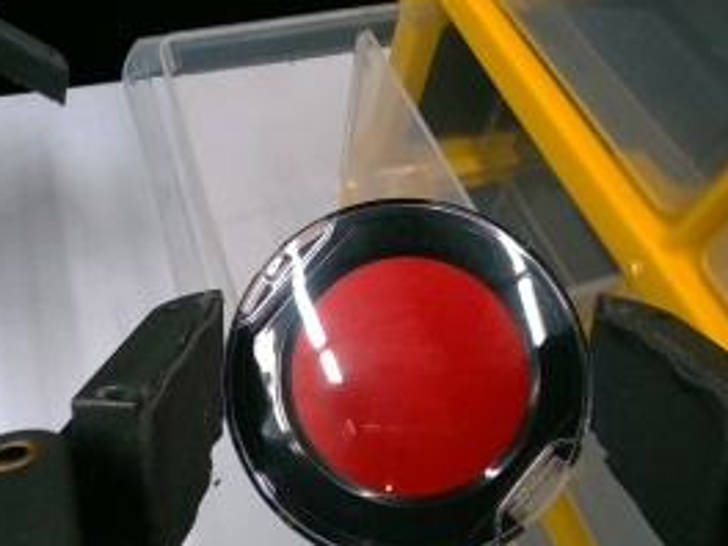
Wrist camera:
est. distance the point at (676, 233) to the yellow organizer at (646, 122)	27 mm
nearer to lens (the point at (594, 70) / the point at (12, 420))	the point at (594, 70)
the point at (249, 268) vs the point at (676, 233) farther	the point at (249, 268)
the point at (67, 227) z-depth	368 mm
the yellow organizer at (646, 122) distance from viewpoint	144 mm
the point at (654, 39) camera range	140 mm
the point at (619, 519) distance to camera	184 mm
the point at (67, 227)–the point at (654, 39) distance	340 mm
